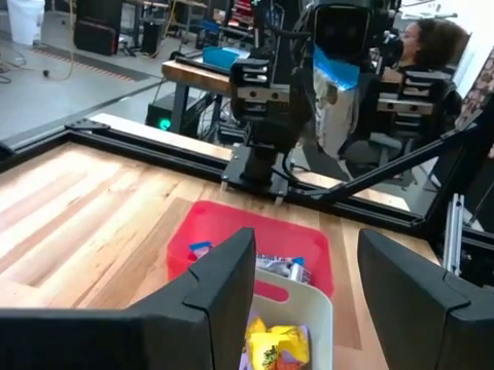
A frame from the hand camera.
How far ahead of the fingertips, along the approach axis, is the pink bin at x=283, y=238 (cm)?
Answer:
31.0 cm
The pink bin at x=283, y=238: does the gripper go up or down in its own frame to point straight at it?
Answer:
down
